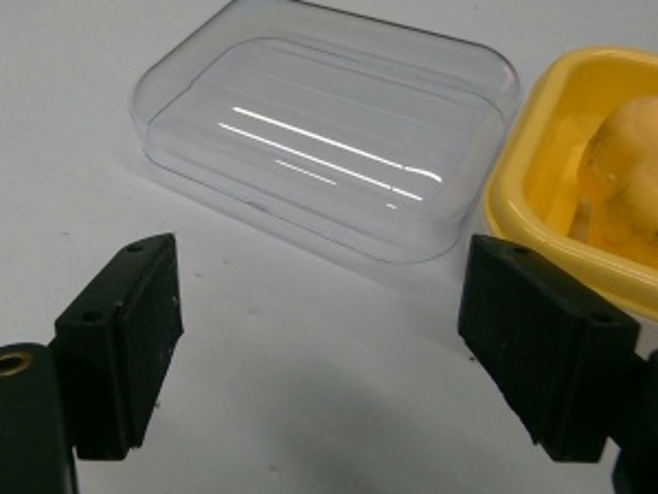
Need depth of the spot at pixel [165, 132] from the camera. -> The spot at pixel [165, 132] appears at a camera distance of 7.4 inches.
Check the photo: how much farther is the spot at pixel [235, 117] than the spot at pixel [542, 321]? -> Compared with the spot at pixel [542, 321], the spot at pixel [235, 117] is farther from the lens by 4.5 inches.
Distance from the spot at pixel [542, 321] to the spot at pixel [448, 124]? -> The spot at pixel [542, 321] lies at a distance from the spot at pixel [448, 124] of about 5.1 inches.
In terms of distance from the camera, does the spot at pixel [448, 124] exceed the spot at pixel [527, 51]? True or false? -> False.
What's the depth of the spot at pixel [343, 167] in this frame? -> The distance from the camera to the spot at pixel [343, 167] comes out to 7.0 inches.
From the camera, how far is the spot at pixel [341, 64]? -> In this image, the depth of the spot at pixel [341, 64] is roughly 8.5 inches.
